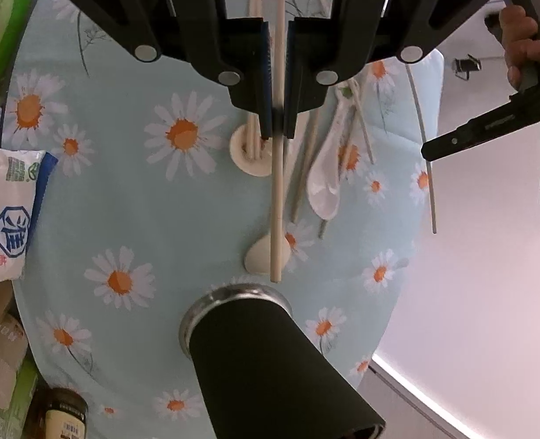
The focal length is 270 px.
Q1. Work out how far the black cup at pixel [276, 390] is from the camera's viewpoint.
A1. 14.2 cm

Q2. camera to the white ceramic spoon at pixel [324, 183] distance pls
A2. 23.0 cm

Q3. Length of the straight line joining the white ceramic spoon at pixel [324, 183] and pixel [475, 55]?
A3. 147.2 cm

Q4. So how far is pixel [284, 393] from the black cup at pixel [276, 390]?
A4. 0.6 cm

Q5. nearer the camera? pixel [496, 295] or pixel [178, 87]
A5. pixel [178, 87]

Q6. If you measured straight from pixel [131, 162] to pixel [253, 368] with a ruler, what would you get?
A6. 17.0 cm

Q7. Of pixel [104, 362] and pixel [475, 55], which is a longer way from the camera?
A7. pixel [475, 55]

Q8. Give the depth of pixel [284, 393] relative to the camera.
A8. 13.9 cm

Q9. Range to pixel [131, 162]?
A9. 18.1 cm

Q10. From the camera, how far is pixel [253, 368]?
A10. 16.2 cm

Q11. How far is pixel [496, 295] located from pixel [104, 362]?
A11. 150.7 cm

